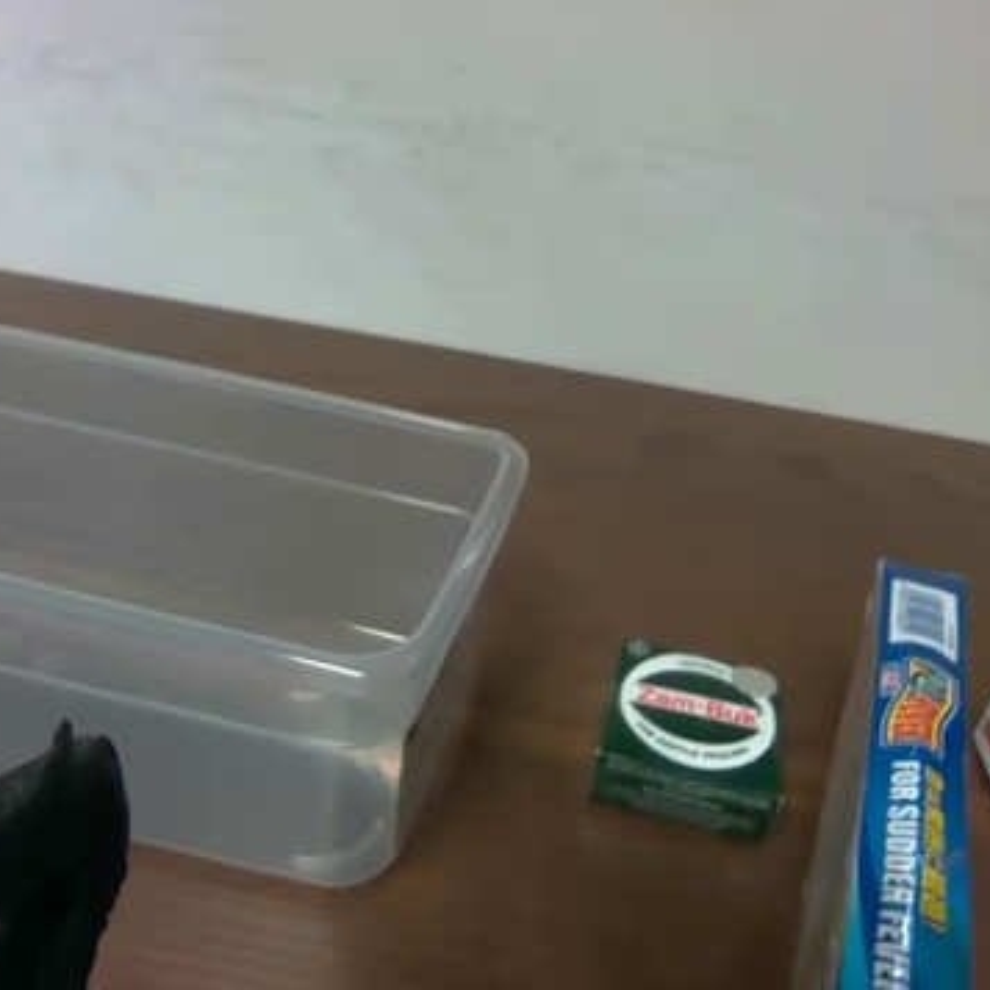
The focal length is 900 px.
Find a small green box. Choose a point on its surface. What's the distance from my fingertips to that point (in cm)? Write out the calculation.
Where the fingertips would meet: at (566, 817), depth ≈ 9.5 cm
Small green box: at (691, 750), depth ≈ 30.0 cm
Ahead = object depth − fingertip depth = 30.0 − 9.5 = 20.5 cm
Right of the fingertips ≈ 4.1 cm
Down from the fingertips ≈ 5.3 cm
Total distance = √(ahead² + right² + down²) = √(20.5² + 4.1² + 5.3²) = 21.6 cm
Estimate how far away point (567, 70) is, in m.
0.530
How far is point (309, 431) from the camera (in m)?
0.322
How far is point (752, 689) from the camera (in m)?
0.329
